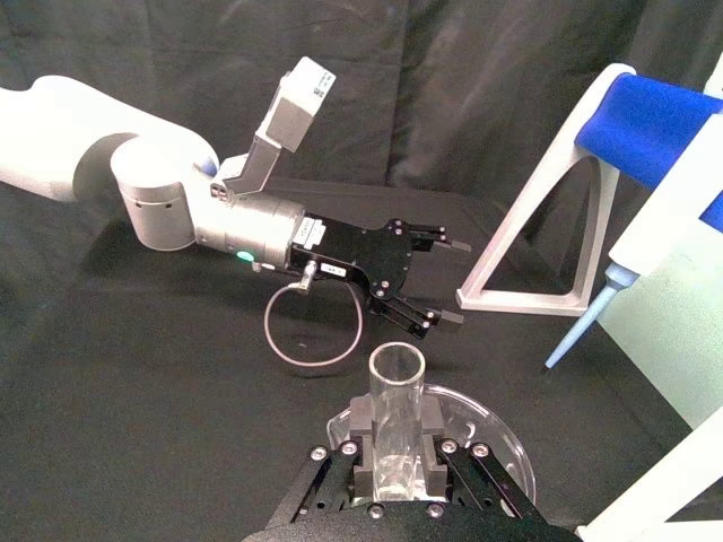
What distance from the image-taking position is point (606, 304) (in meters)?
0.320

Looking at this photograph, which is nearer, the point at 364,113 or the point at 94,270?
the point at 94,270

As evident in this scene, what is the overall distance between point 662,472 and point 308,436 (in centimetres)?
23.4

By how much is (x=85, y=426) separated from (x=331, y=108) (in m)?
0.577

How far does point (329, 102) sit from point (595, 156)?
17.80 inches

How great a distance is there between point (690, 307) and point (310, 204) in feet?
2.125

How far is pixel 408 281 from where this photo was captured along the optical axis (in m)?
0.553

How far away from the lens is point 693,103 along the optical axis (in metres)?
0.314

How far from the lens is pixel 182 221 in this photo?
14.46 inches

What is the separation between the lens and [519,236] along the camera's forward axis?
71.6cm

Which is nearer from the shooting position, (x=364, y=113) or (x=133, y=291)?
(x=133, y=291)

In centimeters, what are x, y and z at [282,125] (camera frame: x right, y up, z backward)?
(-4.7, 8.8, -26.8)

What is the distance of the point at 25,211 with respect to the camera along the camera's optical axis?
2.492ft

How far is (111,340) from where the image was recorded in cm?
40.0

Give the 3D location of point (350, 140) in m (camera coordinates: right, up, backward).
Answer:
(-0.017, 0.225, -0.761)

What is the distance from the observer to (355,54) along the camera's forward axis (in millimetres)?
682

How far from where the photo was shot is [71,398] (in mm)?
344

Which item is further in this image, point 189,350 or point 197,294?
point 197,294

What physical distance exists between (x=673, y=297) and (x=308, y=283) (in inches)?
27.82

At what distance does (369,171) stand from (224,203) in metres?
0.480

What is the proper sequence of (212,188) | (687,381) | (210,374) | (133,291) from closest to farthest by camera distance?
(212,188) → (210,374) → (133,291) → (687,381)

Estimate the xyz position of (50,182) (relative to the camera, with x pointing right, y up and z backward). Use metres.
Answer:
(-0.248, 0.072, -0.353)

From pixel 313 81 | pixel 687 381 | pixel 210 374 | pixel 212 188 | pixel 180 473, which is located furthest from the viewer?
pixel 687 381
